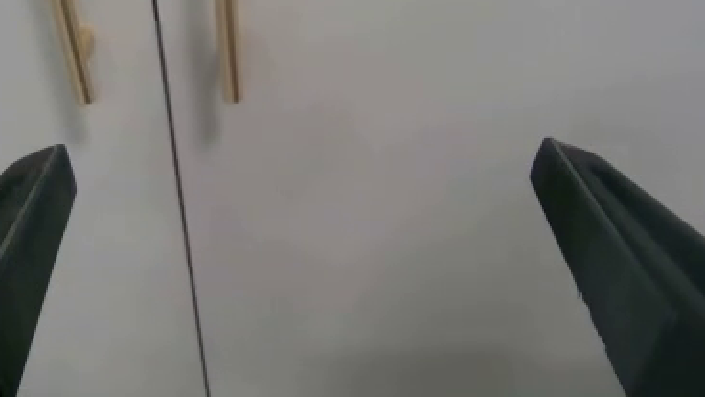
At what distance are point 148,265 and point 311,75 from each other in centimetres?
17.3

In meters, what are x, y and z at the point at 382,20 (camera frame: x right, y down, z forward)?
(0.013, -0.087, 0.311)

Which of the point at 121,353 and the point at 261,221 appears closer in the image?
the point at 261,221

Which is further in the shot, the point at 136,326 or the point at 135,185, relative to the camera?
the point at 136,326

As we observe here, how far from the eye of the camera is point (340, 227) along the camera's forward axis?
399mm

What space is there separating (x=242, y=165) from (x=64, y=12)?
12.8 centimetres

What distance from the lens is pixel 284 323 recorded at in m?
0.456

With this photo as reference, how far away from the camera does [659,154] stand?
397 millimetres

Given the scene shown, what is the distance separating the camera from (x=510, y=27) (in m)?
0.325

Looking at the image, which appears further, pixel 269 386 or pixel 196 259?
pixel 269 386

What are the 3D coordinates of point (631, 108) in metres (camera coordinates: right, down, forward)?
(0.151, -0.050, 0.371)

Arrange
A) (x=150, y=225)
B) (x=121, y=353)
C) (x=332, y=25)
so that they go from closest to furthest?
(x=332, y=25) → (x=150, y=225) → (x=121, y=353)

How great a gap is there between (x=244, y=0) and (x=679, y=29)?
0.221 metres

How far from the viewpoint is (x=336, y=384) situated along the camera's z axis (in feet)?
1.701

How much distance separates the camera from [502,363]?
0.525 meters

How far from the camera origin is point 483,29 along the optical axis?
0.323 metres

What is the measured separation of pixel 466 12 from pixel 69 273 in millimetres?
291

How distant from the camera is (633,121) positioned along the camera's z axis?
1.241 ft

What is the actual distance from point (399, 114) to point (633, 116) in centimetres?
13.3

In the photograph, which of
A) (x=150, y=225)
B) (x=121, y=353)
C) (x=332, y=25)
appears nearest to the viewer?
(x=332, y=25)

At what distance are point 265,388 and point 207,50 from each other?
30.7cm

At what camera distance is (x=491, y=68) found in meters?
0.339

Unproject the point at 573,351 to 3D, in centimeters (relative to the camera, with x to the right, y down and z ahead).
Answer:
(17.1, 12.1, 52.6)
